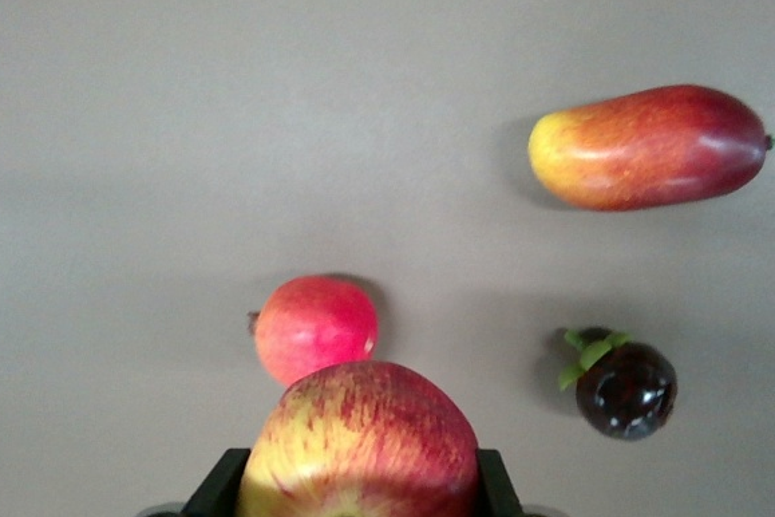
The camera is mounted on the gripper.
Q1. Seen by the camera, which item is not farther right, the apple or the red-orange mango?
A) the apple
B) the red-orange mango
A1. A

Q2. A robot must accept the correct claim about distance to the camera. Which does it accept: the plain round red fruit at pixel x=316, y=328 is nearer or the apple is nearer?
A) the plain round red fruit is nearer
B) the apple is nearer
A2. B

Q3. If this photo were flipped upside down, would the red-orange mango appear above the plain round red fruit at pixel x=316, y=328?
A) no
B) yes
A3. A

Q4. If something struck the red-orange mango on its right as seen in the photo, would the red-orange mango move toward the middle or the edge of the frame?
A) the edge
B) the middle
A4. B

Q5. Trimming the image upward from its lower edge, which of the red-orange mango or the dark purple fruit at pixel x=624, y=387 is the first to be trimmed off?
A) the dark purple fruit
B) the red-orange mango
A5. A

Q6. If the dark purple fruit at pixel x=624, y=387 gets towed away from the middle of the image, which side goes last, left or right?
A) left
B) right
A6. A

